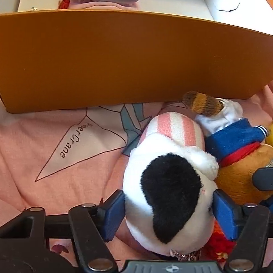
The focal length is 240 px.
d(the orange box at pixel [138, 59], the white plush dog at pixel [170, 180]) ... 9.5 centimeters.
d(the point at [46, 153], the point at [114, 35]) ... 10.9 centimeters.
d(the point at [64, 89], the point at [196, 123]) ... 11.4 centimeters.
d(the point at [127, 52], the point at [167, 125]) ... 6.2 centimeters.
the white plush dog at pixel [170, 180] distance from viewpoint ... 13.4 centimeters.
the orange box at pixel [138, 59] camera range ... 17.4 centimeters.
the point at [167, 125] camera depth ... 18.0 centimeters.
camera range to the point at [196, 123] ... 19.6 centimeters.
